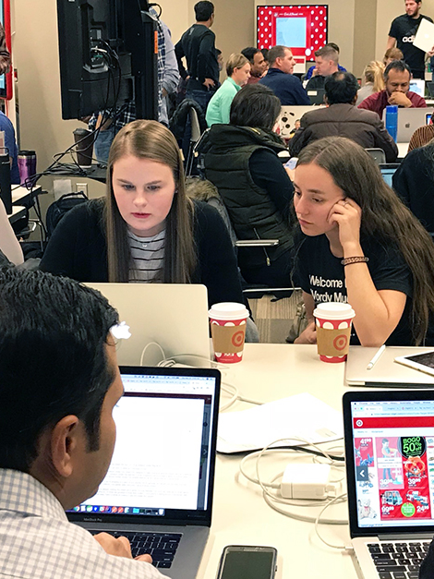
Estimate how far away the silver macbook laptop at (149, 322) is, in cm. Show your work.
Edges: (86, 284), (204, 286)
Physical span: about 28.2 cm
Span in the image = sqrt((204 - 86)^2 + (286 - 284)^2) = 118 px
Focal length: about 850 px
Distance = focal length * physical span / span in the image = 850 * 28.2 / 118 = 203.1 cm
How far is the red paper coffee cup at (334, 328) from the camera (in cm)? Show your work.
Edges: (334, 302), (334, 362)
Physical span: about 15.8 cm
Span in the image = 362 - 302 = 60 px
Distance = focal length * physical span / span in the image = 850 * 15.8 / 60 = 223.8 cm
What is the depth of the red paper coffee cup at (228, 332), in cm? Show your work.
Edges: (228, 302), (228, 363)
Physical span: about 15.8 cm
Span in the image = 363 - 302 = 61 px
Distance = focal length * physical span / span in the image = 850 * 15.8 / 61 = 220.2 cm
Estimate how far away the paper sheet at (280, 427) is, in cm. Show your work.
Edges: (217, 432), (342, 416)
Physical span: about 27.5 cm
Span in the image = sqrt((342 - 217)^2 + (432 - 416)^2) = 126 px
Distance = focal length * physical span / span in the image = 850 * 27.5 / 126 = 185.5 cm
